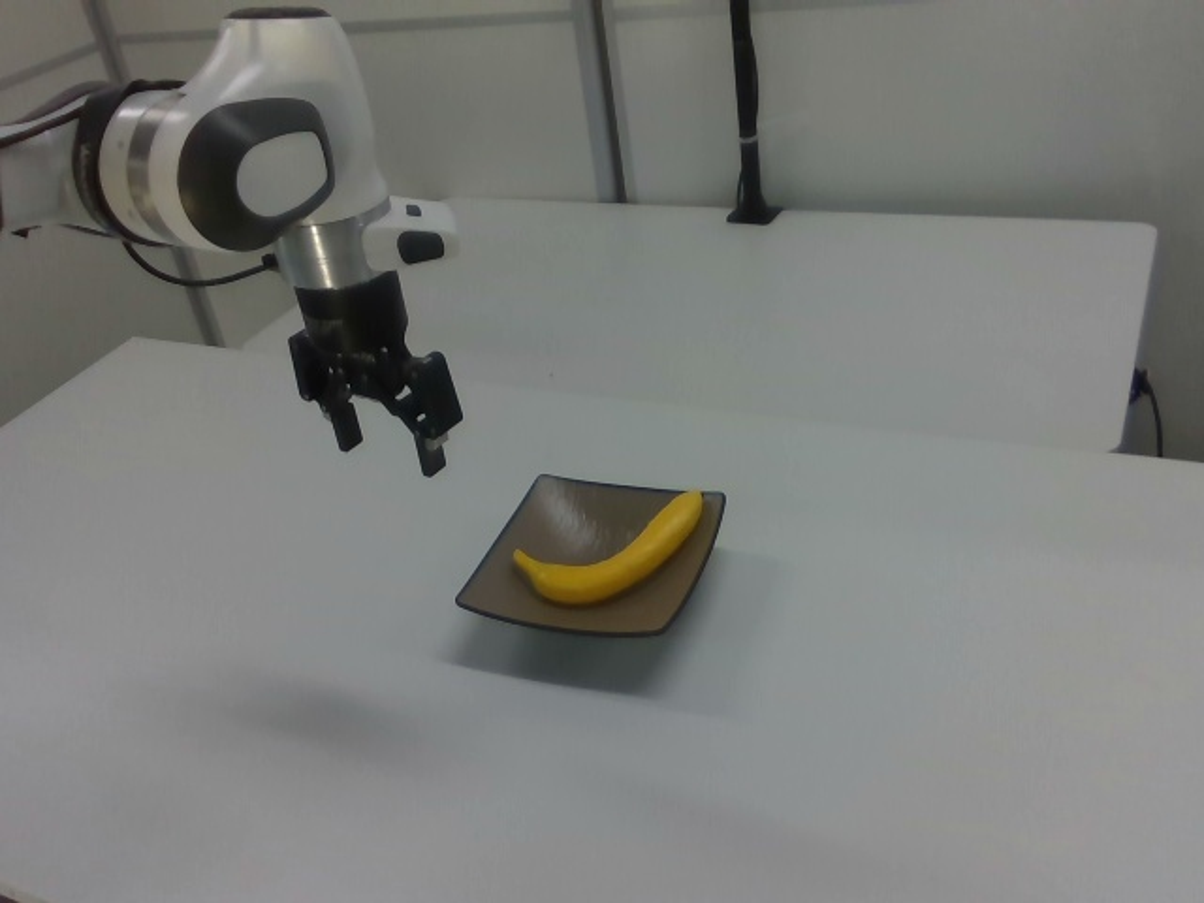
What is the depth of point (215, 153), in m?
0.670
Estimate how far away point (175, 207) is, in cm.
68.0
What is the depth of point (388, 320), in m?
0.836
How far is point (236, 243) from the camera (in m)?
0.704
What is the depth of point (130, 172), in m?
0.688
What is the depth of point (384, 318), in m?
0.833
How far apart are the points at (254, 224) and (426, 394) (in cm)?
19.1
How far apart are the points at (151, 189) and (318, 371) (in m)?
0.270
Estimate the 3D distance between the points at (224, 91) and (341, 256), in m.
0.138
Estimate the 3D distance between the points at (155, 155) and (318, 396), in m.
0.285
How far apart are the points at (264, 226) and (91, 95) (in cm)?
15.3
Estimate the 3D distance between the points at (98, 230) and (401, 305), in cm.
21.1
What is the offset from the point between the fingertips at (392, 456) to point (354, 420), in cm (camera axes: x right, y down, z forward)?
-3.4, -2.9, 1.7
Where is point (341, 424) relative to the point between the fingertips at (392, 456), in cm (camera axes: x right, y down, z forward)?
-4.2, -2.6, 0.5
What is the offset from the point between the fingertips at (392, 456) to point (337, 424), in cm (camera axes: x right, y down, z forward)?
-4.5, -2.6, 0.2
